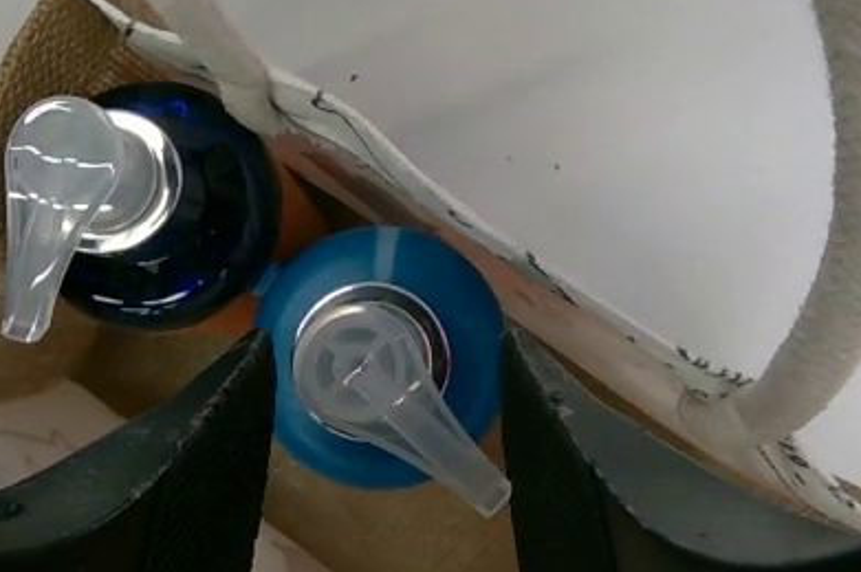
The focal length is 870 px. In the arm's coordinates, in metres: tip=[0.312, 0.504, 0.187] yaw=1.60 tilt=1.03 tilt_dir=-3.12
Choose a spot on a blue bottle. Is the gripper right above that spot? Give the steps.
Blue bottle: pixel (384, 320)
Spot straight below the gripper: (383, 346)
Gap right in the image ≈ 0.000 m
Gap up in the image ≈ 0.005 m
Image right, in the arm's axes = (cos(yaw), sin(yaw)) = (cos(1.60), sin(1.60)) = (-0.029, 1.000)
Image up, in the arm's axes = (-sin(yaw), cos(yaw)) = (-1.000, -0.029)
Move = gap right × image right + gap up × image up = 0.000 × (-0.029, 1.000) + 0.005 × (-1.000, -0.029) = (-0.005, 0.000) m
Goal = tip + move = (0.312, 0.504) + (-0.005, 0.000) = (0.307, 0.504) m
Length of the move = √((-0.005)² + 0.000²) = 0.005 m
Lined up (within 0.02 m)? 0.005 < 0.02, so yes
